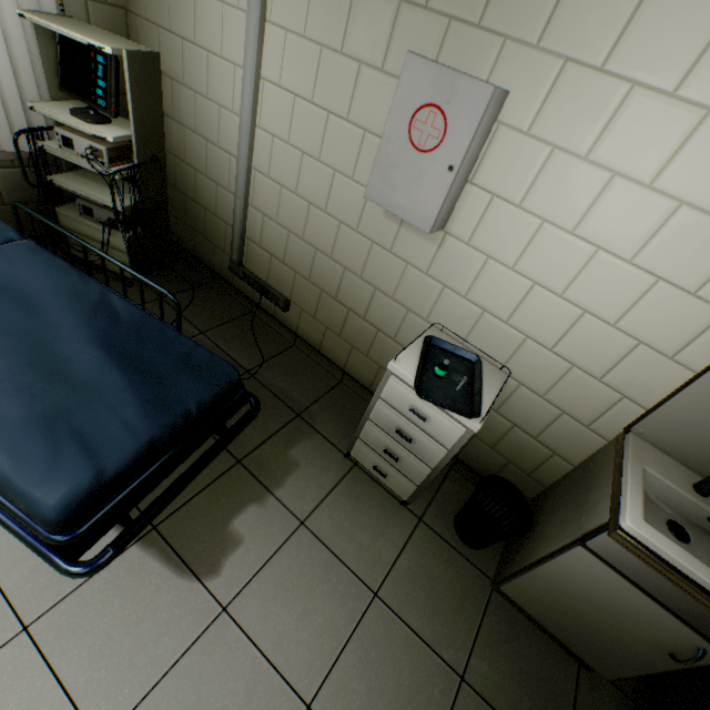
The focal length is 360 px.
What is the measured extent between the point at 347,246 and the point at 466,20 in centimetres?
114

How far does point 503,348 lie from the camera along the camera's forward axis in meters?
1.90

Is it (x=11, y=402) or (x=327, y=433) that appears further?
(x=327, y=433)

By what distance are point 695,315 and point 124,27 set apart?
12.4 feet

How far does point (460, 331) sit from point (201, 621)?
184 centimetres

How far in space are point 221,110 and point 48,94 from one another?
103 cm

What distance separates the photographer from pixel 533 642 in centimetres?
181

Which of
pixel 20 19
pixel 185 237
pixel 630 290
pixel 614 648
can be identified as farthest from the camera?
pixel 185 237

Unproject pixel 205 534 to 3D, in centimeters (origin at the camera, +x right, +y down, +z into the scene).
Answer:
(-73, 87, 173)

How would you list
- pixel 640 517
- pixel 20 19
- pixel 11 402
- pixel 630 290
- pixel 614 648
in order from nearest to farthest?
1. pixel 11 402
2. pixel 640 517
3. pixel 630 290
4. pixel 614 648
5. pixel 20 19

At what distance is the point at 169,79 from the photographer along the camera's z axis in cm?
248

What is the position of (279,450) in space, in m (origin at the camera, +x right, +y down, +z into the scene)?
(-0.46, 0.59, 2.17)

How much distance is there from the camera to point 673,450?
5.33ft

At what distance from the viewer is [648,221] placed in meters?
1.36

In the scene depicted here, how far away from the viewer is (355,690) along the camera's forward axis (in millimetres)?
1480

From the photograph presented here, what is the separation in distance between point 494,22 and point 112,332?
75.8 inches

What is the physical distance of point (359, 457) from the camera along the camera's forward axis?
2.14 metres

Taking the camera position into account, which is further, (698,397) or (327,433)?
(327,433)

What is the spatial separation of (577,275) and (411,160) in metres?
0.89

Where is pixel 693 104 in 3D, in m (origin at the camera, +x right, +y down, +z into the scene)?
(1.12, -0.83, 1.17)

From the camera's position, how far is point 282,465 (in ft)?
6.91

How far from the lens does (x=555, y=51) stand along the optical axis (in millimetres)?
1310

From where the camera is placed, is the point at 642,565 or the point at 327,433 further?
the point at 327,433
